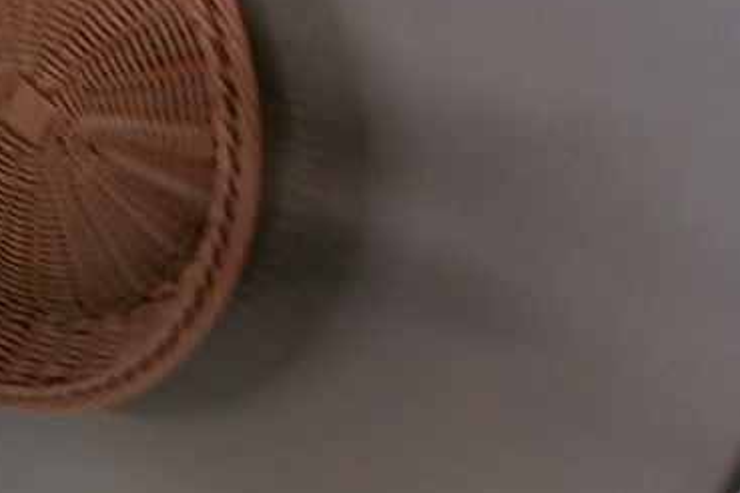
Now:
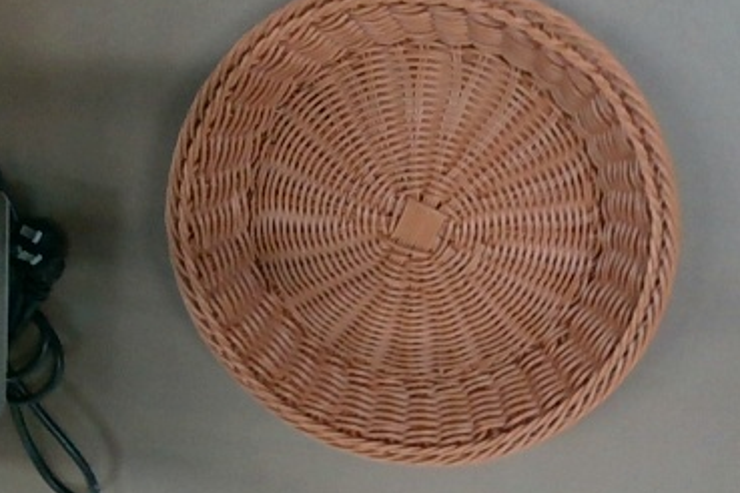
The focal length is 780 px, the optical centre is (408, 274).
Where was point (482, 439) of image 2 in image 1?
[35, 384]
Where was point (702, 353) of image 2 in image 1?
[340, 365]
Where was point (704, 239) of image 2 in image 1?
[354, 217]
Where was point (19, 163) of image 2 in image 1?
out of view
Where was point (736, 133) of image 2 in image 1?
[403, 86]
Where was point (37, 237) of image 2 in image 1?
out of view
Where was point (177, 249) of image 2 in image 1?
out of view
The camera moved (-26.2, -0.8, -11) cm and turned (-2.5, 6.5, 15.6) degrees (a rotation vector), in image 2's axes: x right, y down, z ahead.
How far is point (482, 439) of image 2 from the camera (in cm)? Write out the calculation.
In image 1: (35, 384)
Lens distortion: small
Corrected for the turn = (35, 384) rotated by (2.5, -6.5, -15.6) degrees = (-33, 469)
Parallax in x = -33 - 482 = -515 px
Pixels from centre = -33 - 408 = -441 px
Depth = (focal length × move right - pixels from centre × move ahead) / parallax = (780 × (-26.2) - (-441) × (-11)) / (-515) = (-20436 - 4851) / (-515) = -25287 / (-515) = 49.1 cm
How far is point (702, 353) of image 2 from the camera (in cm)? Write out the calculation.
In image 1: (340, 365)
Lens distortion: small
Corrected for the turn = (340, 365) rotated by (2.5, -6.5, -15.6) degrees = (274, 359)
Parallax in x = 274 - 702 = -428 px
Pixels from centre = 274 - 408 = -134 px
Depth = (focal length × move right - pixels from centre × move ahead) / parallax = (780 × (-26.2) - (-134) × (-11)) / (-428) = (-20436 - 1474) / (-428) = -21910 / (-428) = 51.2 cm
